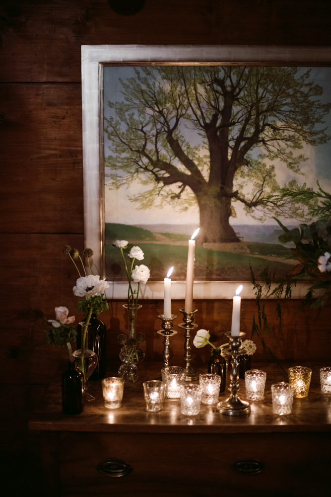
Input: longest dimension the clear glass bud vase seen at column 85, row 356
Give it in centimeters.
Output: 15.9 cm.
Input: What's the minimum gripper opening that fits around the dark amber glass bottle seen at column 96, row 344, in centimeters?
Output: 6.4 cm.
Input: How far does the clear glass votive holder seen at column 173, row 381 extend at its longest, in centimeters?
Output: 6.9 cm.
